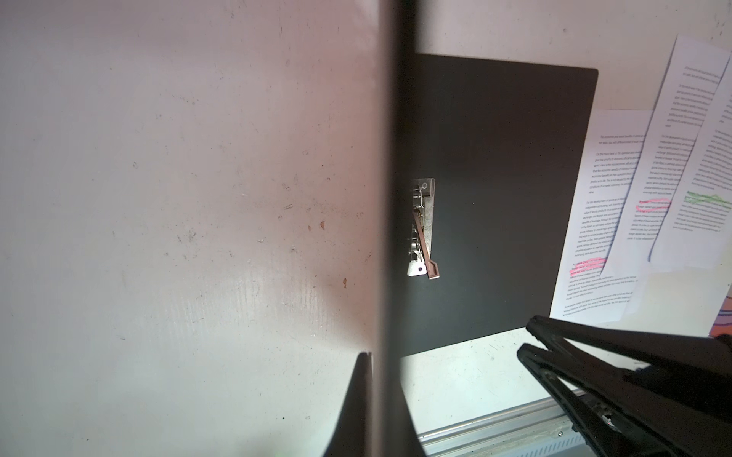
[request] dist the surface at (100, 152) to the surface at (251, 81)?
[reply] Straight line: 11.7 centimetres.
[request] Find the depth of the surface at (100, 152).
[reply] Somewhere near 18.3 centimetres.
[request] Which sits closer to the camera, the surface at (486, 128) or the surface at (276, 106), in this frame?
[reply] It's the surface at (276, 106).
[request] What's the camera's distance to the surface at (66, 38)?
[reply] About 16.4 centimetres.
